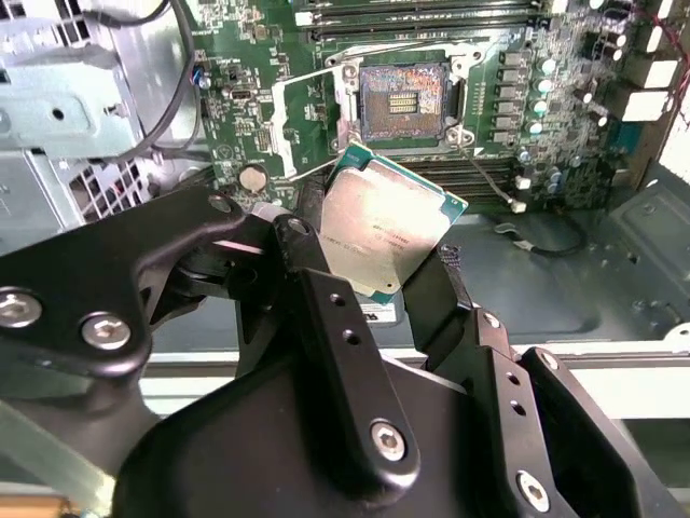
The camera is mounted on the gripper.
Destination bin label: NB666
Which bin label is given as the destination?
NB666
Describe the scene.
A black robotic gripper holds a processor above the inside of an open computer case. Behind it is a green motherboard with an exposed CPU socket, memory slots and various connectors. Loose cables and bare metal panels are visible around the board.
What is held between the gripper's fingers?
A CPU
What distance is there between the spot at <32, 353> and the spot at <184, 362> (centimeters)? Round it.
About 19 cm apart.
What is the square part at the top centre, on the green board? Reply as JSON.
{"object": "CPU socket"}
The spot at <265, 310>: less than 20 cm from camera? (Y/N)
Y.
